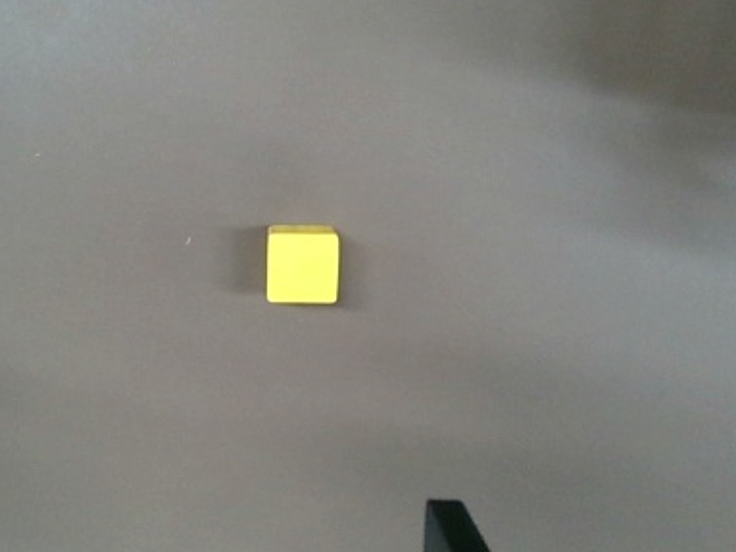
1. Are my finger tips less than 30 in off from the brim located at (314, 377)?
No brim in view.
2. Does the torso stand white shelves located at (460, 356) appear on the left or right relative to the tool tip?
Not in this picture.
